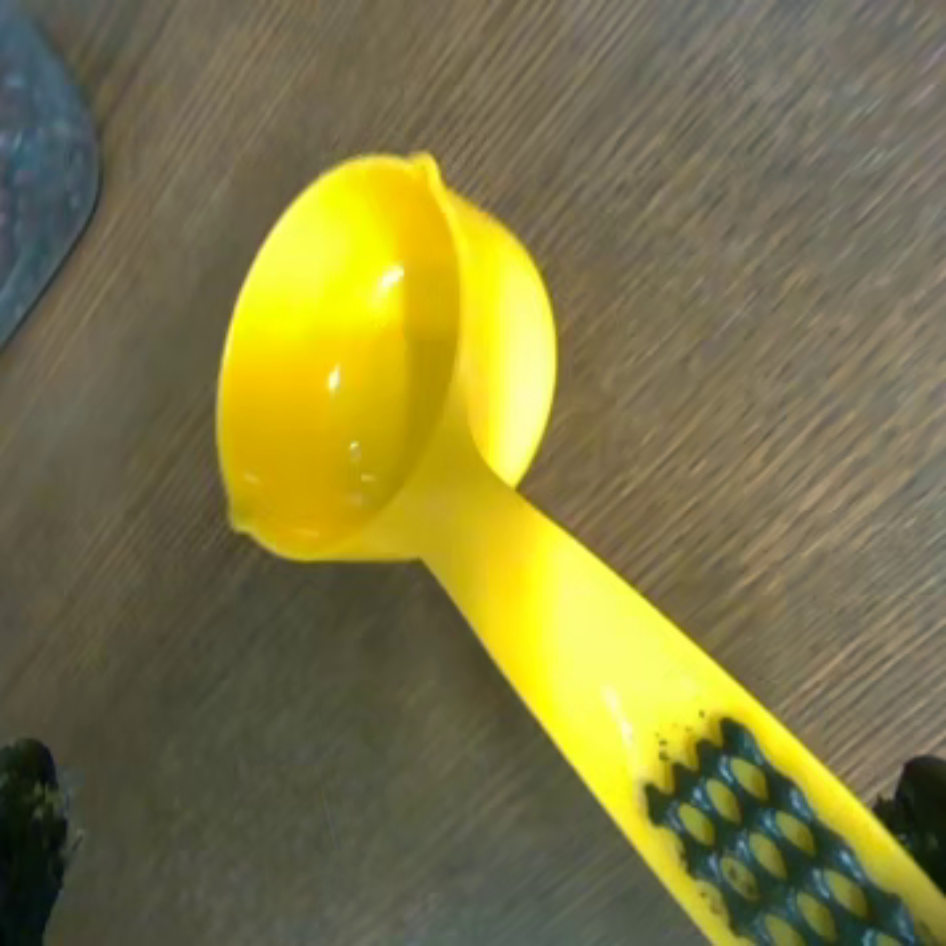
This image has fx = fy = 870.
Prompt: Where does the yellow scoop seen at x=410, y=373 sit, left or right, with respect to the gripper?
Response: I'd say left.

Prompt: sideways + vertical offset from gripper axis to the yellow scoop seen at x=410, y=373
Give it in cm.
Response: It's 1 centimeter left and 3 centimeters up.

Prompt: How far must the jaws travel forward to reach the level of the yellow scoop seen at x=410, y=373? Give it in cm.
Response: Looks like 7 centimeters.

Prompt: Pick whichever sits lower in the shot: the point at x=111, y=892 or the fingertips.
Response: The point at x=111, y=892 is lower in the shot.

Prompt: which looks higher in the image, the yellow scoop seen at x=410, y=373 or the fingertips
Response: In the image, the yellow scoop seen at x=410, y=373 appears higher than the fingertips.

